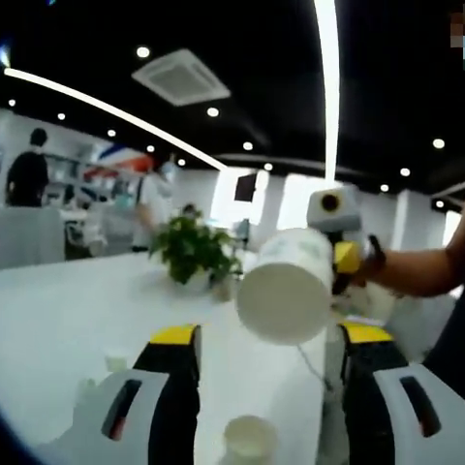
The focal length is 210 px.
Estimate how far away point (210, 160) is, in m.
5.353
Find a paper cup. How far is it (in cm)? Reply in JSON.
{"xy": [285, 293], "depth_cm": 10.2}
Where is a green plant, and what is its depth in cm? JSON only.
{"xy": [190, 246], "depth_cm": 73.1}
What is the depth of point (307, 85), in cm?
197.2
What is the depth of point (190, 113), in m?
3.275
